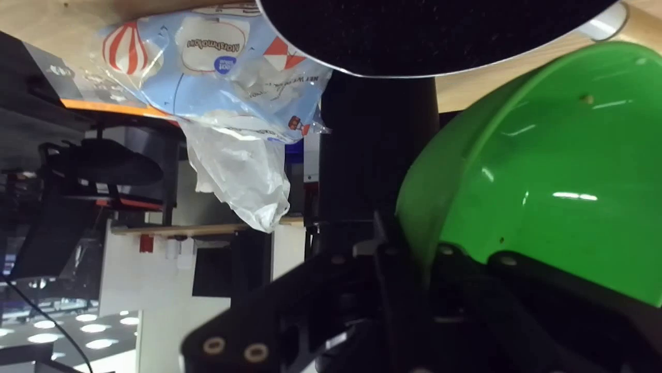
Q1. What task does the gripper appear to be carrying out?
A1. Grasping or holding a green container

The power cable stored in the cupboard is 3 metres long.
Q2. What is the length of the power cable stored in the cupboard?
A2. 3 metres

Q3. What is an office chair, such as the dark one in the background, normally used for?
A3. It is normally used for sitting at a desk or workstation.

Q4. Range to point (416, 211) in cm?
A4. about 13.7cm

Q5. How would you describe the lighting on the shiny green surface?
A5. Bright overhead lights produce several white reflections on the glossy green surface.

